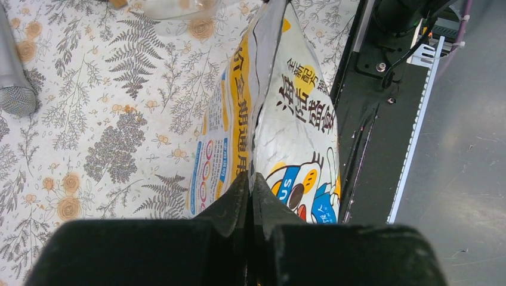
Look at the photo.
Distance from the fingertips to the silver microphone: 44.8 cm.
I need to move sideways to line up with the pet food bag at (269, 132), and the move is 1.2 cm to the right.
In camera coordinates, the pet food bag has a depth of 16.7 cm.
